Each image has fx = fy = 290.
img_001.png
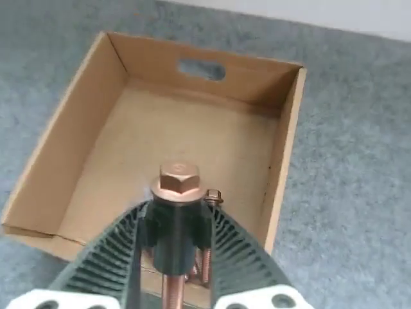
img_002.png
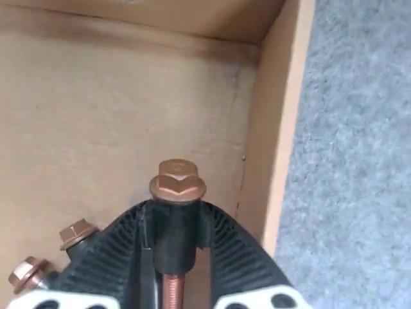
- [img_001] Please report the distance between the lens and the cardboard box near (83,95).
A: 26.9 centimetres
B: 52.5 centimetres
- A
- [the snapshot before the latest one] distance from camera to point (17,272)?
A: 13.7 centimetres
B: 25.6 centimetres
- B
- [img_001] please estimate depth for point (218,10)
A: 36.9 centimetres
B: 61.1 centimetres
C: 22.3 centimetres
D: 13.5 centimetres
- A
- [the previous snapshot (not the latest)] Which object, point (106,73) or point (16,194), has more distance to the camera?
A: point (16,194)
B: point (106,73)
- B
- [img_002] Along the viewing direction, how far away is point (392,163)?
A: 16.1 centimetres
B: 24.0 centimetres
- A
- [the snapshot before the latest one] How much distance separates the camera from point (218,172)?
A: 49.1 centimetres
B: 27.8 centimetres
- B
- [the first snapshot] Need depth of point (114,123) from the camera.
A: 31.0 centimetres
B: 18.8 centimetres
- A
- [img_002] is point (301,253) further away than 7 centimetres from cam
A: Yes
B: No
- A
